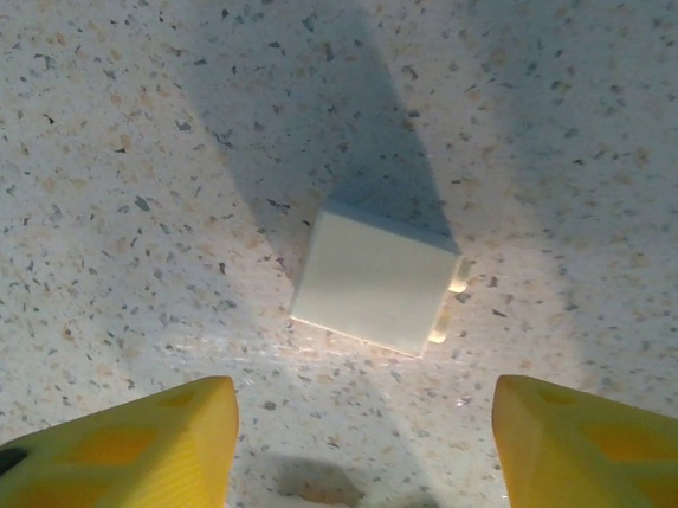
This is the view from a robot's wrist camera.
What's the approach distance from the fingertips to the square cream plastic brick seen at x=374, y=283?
3.3 centimetres
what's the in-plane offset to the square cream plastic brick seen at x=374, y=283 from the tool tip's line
right: 0.3 centimetres; up: 0.6 centimetres
